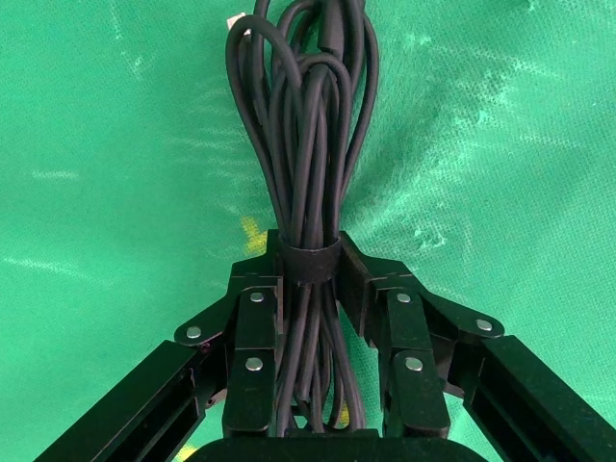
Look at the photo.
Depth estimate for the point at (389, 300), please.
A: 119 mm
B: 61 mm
A
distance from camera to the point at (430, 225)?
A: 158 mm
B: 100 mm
A
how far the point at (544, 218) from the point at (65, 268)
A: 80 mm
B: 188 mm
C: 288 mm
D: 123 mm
B
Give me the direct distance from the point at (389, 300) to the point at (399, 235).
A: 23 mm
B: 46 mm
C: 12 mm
B
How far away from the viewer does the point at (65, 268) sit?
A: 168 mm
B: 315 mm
A
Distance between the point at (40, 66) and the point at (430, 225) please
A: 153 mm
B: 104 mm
A
